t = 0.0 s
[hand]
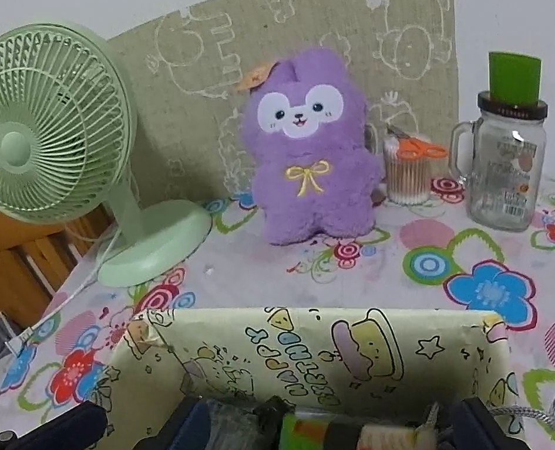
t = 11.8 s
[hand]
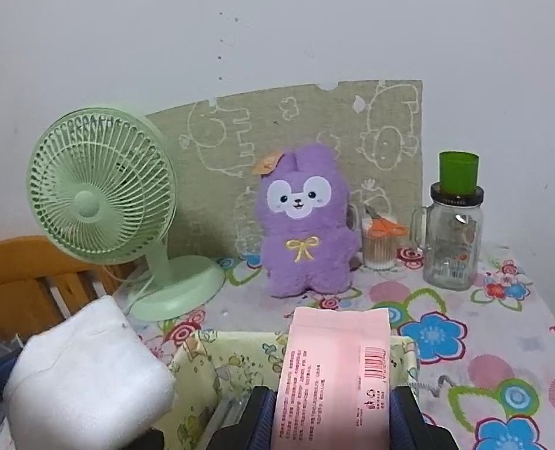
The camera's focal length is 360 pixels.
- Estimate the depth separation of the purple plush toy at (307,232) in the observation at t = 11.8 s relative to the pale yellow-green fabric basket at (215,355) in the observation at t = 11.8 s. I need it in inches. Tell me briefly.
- That's about 6.9 in.
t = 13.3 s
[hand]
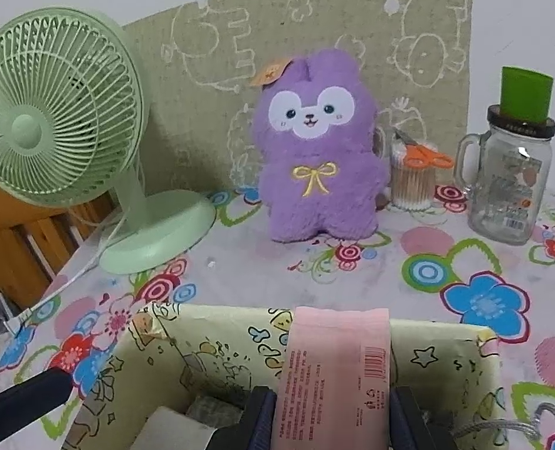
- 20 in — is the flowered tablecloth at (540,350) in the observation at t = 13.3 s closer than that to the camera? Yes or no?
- Yes
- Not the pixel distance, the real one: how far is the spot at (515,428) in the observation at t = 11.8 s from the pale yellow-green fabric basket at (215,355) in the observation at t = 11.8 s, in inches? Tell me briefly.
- approx 11.4 in
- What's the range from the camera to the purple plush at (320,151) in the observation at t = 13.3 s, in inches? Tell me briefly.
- Somewhere near 14.1 in.
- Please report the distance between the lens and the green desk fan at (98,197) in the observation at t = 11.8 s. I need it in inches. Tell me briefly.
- Maybe 15.5 in.
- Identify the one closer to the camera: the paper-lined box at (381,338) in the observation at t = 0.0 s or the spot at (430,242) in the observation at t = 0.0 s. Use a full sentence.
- The paper-lined box at (381,338) in the observation at t = 0.0 s is nearer.
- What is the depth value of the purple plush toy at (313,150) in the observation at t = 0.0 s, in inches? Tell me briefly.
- Roughly 13.9 in from the viewpoint.
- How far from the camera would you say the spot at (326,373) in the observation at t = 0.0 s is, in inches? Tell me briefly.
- 6.9 in, roughly.
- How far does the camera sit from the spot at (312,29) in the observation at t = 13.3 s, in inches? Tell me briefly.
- Close to 15.6 in.
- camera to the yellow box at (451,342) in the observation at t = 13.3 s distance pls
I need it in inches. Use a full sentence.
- The yellow box at (451,342) in the observation at t = 13.3 s sits about 5.9 in away.
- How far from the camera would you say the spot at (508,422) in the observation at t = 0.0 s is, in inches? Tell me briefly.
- I'd estimate 3.7 in.
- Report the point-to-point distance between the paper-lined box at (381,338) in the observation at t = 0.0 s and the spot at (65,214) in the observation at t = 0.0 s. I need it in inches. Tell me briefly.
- Estimated: 13.3 in.
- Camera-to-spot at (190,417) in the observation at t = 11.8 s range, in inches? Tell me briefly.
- It's roughly 10.7 in from the lens.
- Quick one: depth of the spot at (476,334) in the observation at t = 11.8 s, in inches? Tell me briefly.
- The depth is 14.4 in.
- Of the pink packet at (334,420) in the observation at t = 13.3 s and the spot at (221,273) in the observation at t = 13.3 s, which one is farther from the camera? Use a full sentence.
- The spot at (221,273) in the observation at t = 13.3 s lies farther out.
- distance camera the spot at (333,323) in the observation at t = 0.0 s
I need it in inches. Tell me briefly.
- 6.3 in from the camera.
